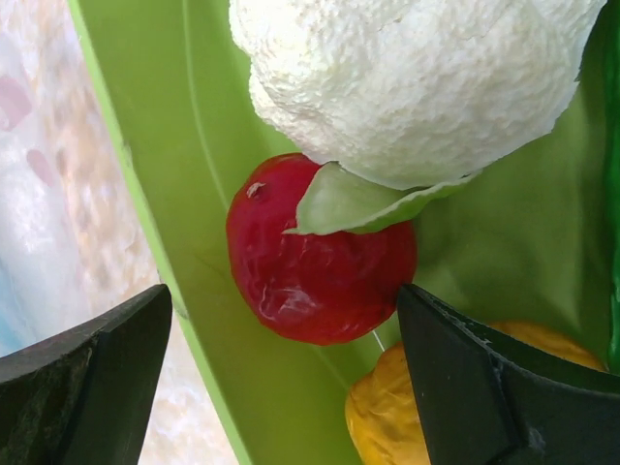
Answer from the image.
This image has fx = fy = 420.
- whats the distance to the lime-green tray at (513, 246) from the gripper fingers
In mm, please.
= 90
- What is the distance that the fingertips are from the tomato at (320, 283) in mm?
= 20
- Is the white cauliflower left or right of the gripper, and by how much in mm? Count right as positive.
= 30
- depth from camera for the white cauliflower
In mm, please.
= 96
